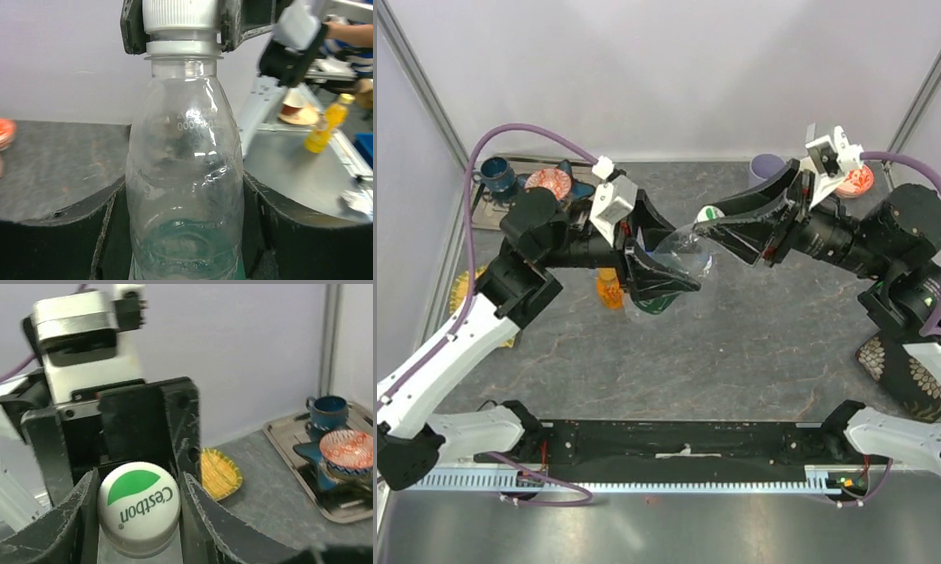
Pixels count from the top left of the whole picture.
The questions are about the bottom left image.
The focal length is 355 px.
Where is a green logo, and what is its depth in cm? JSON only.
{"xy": [131, 481], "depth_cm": 13.4}
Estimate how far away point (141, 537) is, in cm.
12.7
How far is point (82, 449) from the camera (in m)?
0.24
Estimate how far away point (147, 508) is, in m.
0.13
